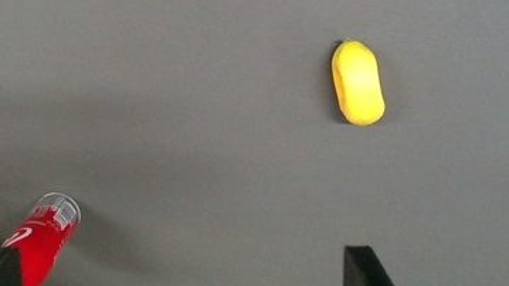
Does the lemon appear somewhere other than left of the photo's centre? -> yes
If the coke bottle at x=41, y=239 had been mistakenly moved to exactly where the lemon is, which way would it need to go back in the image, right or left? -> left
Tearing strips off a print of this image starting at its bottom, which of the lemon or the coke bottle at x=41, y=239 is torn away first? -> the coke bottle
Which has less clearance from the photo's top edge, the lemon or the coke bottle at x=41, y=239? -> the lemon
